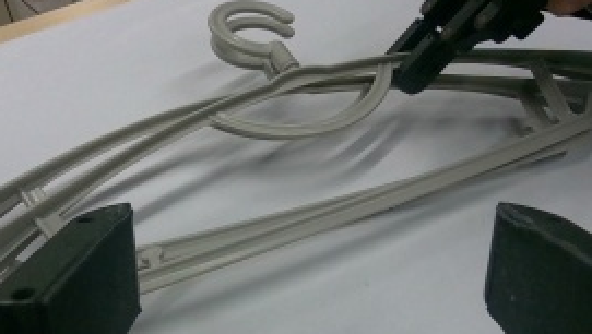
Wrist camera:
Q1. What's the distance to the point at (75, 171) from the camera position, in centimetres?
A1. 27.5 cm.

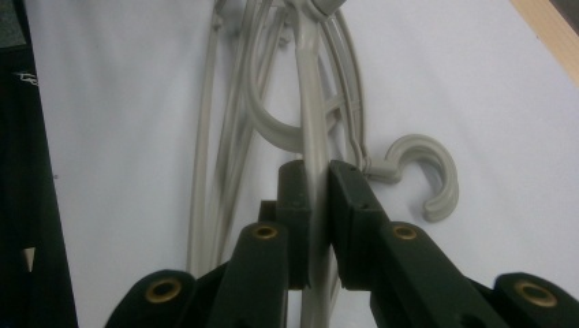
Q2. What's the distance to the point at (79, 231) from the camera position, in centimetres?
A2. 20.6 cm.

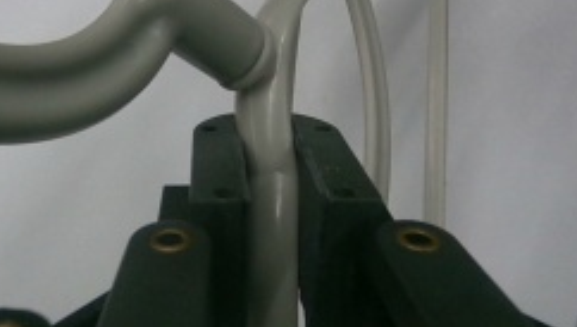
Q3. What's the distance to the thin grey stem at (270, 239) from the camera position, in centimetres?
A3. 8.9 cm.

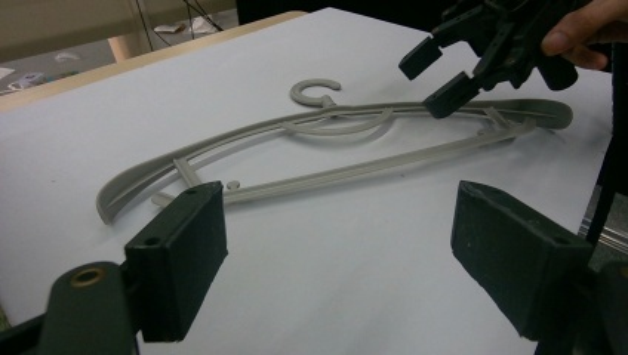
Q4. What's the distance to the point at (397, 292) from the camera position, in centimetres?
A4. 19.9 cm.

